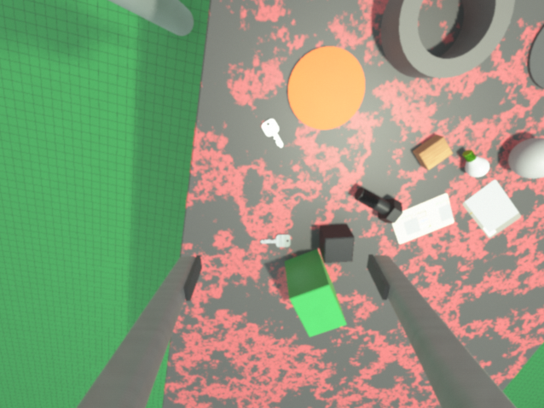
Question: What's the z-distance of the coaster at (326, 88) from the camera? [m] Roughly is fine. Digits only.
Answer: 0.35

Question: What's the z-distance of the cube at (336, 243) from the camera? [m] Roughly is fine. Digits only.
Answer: 0.39

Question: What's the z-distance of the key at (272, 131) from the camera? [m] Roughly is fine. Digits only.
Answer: 0.37

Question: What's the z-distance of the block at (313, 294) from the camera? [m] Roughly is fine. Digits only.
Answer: 0.37

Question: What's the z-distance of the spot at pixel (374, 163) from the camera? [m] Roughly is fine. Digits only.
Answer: 0.39

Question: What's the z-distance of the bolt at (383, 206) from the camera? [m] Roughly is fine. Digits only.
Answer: 0.39

